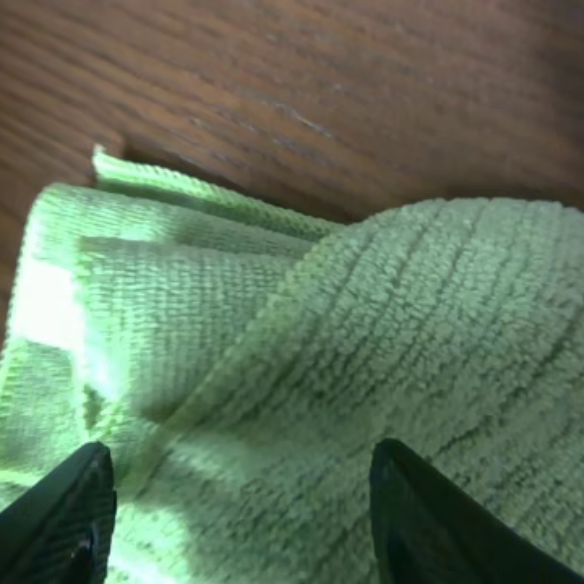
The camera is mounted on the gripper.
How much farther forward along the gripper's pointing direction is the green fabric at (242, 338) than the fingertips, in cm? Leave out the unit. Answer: 2.9
